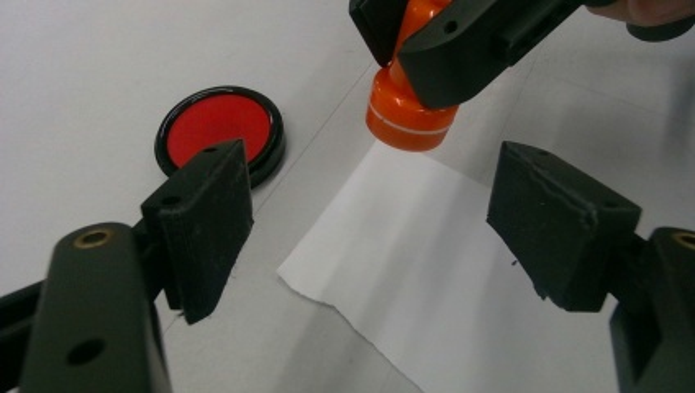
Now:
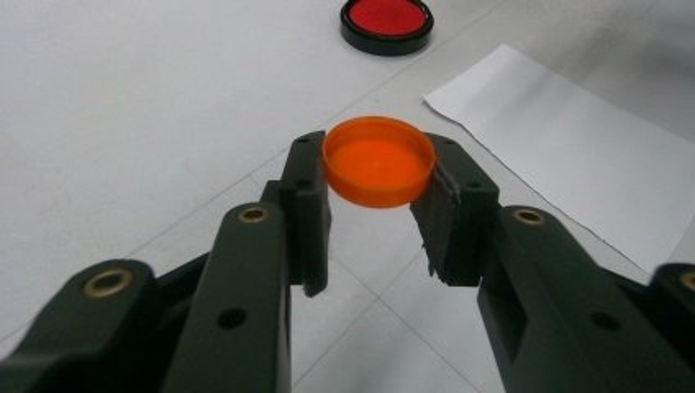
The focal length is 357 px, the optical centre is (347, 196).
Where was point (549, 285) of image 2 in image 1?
on the gripper
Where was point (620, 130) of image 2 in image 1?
hidden
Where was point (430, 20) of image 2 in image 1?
[277, 128]
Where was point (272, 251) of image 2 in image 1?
on the gripper
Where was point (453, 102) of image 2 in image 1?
[320, 263]
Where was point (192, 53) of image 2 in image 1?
out of view
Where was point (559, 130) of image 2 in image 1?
[463, 276]
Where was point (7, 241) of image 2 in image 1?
out of view
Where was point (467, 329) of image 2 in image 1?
out of view
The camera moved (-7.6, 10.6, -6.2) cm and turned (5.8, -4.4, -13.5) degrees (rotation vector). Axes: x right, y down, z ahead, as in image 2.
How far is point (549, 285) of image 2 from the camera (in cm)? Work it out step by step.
Same point in image 1: it moves with the camera, so can't triangulate
Depth ≈ 5.6 cm
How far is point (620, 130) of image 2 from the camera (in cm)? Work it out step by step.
Same point in image 1: hidden, so can't triangulate
Depth ≈ 21.9 cm
